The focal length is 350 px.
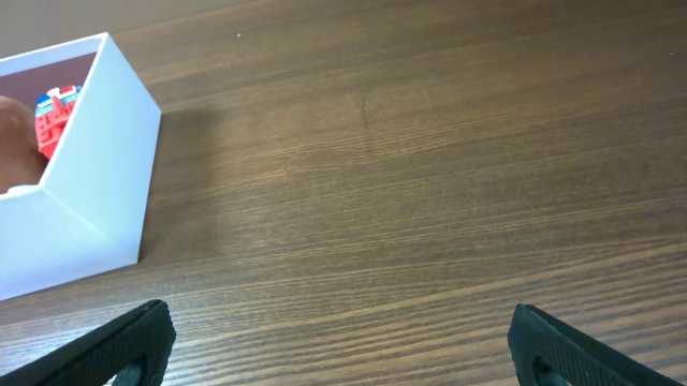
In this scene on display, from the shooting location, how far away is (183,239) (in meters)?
0.27

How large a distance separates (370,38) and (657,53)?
0.28m

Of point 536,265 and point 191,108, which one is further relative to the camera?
point 191,108

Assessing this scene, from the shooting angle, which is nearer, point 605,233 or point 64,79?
point 605,233

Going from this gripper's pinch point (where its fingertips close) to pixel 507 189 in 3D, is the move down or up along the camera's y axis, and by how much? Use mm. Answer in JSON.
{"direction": "up", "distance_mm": 37}

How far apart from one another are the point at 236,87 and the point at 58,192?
0.760ft

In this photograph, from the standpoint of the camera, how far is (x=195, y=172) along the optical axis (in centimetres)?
31.4

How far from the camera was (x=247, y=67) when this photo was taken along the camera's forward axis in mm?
415

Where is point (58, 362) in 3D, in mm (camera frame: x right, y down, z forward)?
(-50, 30, 61)

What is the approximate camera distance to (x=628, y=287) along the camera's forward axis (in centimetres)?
20.1

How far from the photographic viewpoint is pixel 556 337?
0.07 metres

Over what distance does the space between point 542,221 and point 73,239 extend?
1.024 feet

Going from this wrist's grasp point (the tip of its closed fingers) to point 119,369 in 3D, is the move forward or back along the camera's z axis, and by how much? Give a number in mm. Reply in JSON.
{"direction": "back", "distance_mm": 21}

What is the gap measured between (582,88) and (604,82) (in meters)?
0.02

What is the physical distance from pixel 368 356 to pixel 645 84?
1.089ft

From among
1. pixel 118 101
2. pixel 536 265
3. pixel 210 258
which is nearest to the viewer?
pixel 536 265

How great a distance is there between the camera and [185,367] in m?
0.21

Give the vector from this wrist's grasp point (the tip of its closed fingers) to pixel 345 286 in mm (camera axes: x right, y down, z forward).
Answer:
(3, 27, 132)

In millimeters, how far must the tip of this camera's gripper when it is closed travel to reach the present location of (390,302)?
129

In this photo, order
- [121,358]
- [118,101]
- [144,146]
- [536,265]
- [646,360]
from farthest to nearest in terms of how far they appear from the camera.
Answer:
1. [144,146]
2. [118,101]
3. [536,265]
4. [646,360]
5. [121,358]

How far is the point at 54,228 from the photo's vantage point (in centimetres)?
21.5

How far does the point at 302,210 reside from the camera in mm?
270

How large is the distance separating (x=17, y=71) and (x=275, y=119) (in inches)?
9.27

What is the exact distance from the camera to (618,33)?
1.163ft

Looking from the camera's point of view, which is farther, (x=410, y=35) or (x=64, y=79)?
(x=410, y=35)

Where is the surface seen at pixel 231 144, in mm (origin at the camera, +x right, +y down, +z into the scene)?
(-104, -45, 331)

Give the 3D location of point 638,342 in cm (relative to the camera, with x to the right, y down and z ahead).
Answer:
(15.8, 8.0, 18.3)
